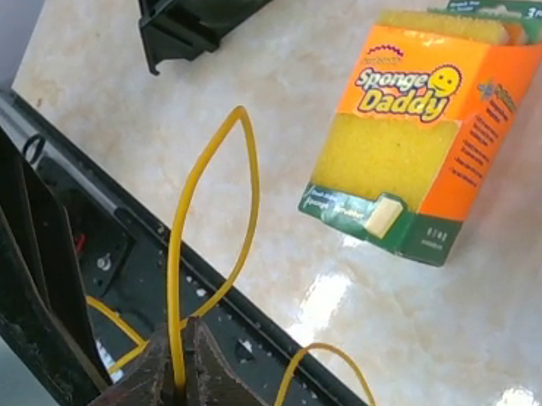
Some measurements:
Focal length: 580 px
Where along the depth axis is the spot at pixel <268, 12>, counting from the camera in meters?
Answer:
0.48 meters
Tell me how far into the scene the spot at pixel <179, 192> sits, measured from the camera. I need it in meters.
Answer:
0.51 meters
Camera distance of the spot at pixel <15, 167> in meters?
Answer:
0.14 meters
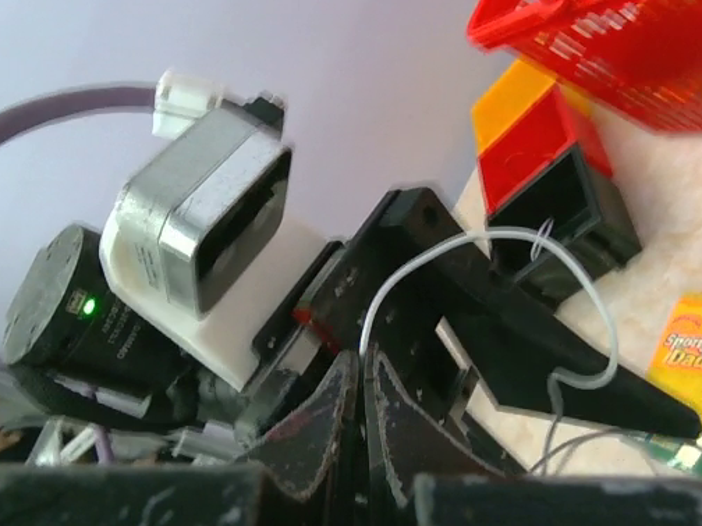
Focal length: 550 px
Where along the depth axis is the spot at pixel <502, 160>, counting from the camera in meters?
Answer:
0.73 meters
Tell me how far into the scene the spot at pixel <464, 249> sits, measured from the camera. I need it in meters.
Answer:
0.19 meters
Camera distance of the spot at pixel <627, 49> in meters?
Answer:
0.42 meters
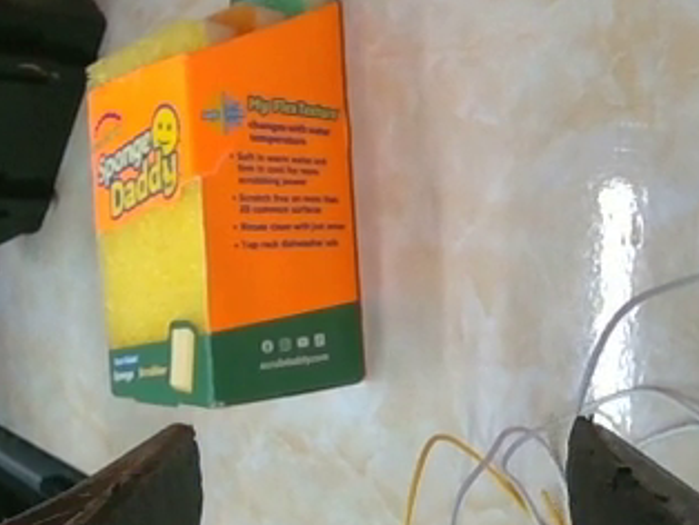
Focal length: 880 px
Where along the depth axis is the spot at pixel <577, 54>, counting from the camera in meters?
Answer:
0.25 meters
Tell me how far into the scene the spot at pixel <495, 21> sits, measured from the camera. I need it in meters.
Answer:
0.27 meters
Camera distance of the spot at pixel <341, 292> in meters?
Answer:
0.32 meters
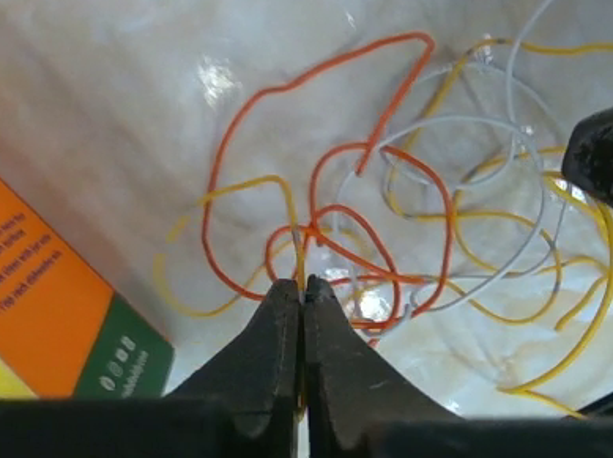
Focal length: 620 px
Where along the depth axis is the spot at pixel <582, 170>, counting from the camera in meters?
Answer:
0.11 meters
Tell me how far into the scene the spot at pixel <254, 287> sits, measured from the camera. I need it in meters.
Answer:
0.21 meters
Camera distance of the spot at pixel <360, 71> in meters?
Answer:
0.19 meters
